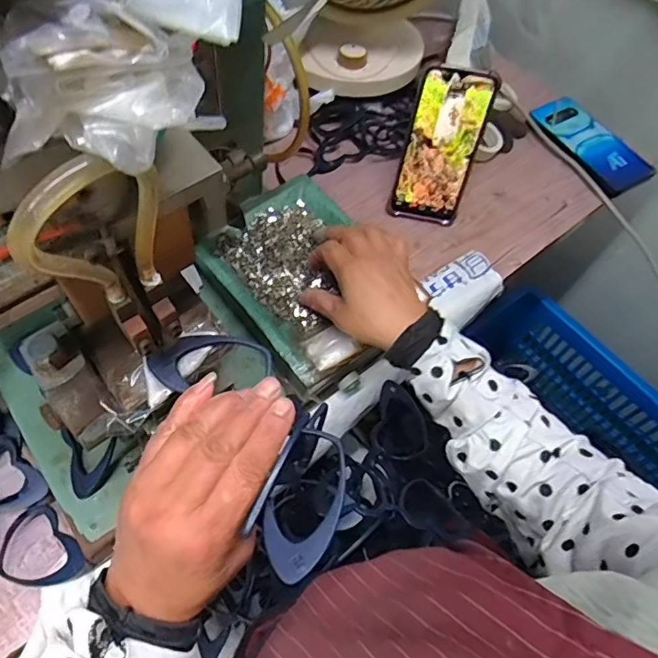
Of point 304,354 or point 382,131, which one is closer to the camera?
point 304,354

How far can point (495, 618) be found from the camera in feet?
0.93

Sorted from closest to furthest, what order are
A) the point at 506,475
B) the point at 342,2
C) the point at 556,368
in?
the point at 506,475
the point at 342,2
the point at 556,368

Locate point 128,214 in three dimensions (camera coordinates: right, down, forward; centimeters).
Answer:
(-8.9, -5.1, 21.8)

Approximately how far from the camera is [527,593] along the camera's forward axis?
0.942 feet

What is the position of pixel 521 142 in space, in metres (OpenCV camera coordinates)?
(0.255, -0.252, 0.701)

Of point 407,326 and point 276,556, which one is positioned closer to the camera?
point 276,556

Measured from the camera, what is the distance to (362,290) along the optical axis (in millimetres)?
428

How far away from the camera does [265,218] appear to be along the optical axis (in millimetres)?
502

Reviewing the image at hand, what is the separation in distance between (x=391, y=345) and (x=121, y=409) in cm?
21.3

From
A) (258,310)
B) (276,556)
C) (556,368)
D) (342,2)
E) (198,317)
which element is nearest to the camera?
(276,556)

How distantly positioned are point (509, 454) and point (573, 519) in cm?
5.4

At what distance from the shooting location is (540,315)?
3.325 ft

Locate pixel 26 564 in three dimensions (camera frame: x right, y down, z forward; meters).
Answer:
(-0.247, 0.191, 0.413)

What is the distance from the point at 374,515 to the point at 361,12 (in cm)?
57.1

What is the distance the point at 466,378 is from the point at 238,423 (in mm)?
203

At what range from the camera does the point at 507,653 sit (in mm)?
267

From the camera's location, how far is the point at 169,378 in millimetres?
303

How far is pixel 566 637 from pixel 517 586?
37 millimetres

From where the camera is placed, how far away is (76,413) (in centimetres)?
29.5

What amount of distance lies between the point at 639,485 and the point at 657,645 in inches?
6.78

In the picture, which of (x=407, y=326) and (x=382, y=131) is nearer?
(x=407, y=326)

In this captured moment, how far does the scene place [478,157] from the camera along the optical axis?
0.70m
